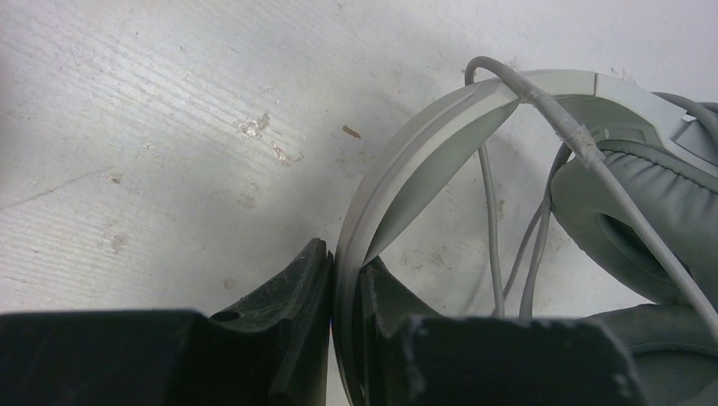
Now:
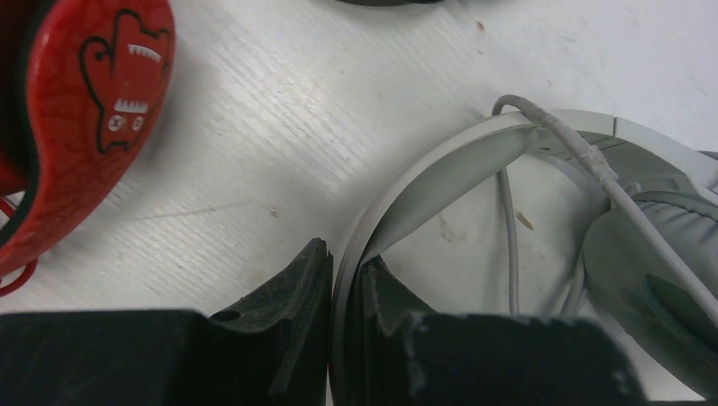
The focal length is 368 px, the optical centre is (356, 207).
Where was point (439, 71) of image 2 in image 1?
[232, 14]
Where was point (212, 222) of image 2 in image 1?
[54, 202]
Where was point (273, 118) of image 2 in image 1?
[82, 92]
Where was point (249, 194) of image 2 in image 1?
[83, 168]
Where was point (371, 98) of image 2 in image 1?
[174, 53]
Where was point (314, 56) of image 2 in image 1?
[102, 22]
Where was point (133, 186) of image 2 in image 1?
out of view
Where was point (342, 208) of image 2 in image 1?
[180, 159]
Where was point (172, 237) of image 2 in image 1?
[16, 226]
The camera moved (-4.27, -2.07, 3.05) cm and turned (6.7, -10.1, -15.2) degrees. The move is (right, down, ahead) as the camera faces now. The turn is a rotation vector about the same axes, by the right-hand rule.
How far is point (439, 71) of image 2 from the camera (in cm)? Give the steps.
In image 1: (232, 14)
Lens distortion: small
Without the rotation = (232, 14) rotated by (-6.7, 10.1, 15.2) degrees = (349, 55)
Shift in x = 349 - 439 = -90 px
Pixels from centre = 349 - 356 = -7 px
Depth = (focal length * move right - pixels from centre * move ahead) / shift = (368 * (-4.27) - (-7) * 3.05) / (-90) = (-1571.36 - (-21.35)) / (-90) = -1550.01 / (-90) = 17.2 cm
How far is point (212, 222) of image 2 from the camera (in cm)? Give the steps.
In image 1: (54, 202)
Lens distortion: small
Without the rotation = (54, 202) rotated by (-6.7, 10.1, 15.2) degrees = (155, 181)
Shift in x = 155 - 212 = -57 px
Pixels from centre = 155 - 356 = -201 px
Depth = (focal length * move right - pixels from centre * move ahead) / shift = (368 * (-4.27) - (-201) * 3.05) / (-57) = (-1571.36 - (-613.05)) / (-57) = -958.31 / (-57) = 16.8 cm
